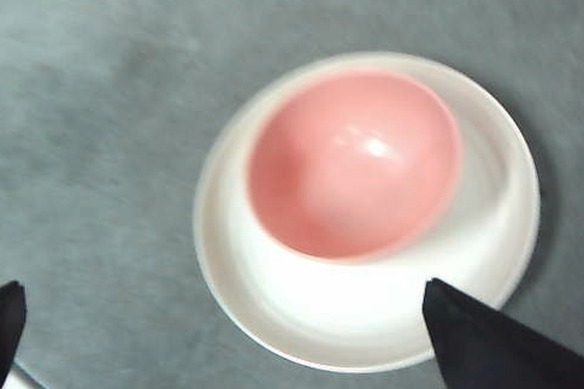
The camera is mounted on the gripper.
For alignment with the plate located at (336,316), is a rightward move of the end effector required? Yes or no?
Yes.
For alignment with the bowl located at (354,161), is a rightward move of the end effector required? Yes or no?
Yes.
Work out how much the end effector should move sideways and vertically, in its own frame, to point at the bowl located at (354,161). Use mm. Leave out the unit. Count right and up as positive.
[86, -55]
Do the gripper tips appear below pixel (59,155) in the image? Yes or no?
Yes.
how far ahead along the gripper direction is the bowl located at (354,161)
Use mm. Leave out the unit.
233
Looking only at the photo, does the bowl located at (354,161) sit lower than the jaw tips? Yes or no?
No.
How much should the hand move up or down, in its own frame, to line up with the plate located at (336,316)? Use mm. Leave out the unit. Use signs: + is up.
-128
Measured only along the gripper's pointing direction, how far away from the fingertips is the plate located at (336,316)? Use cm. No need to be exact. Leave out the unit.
17
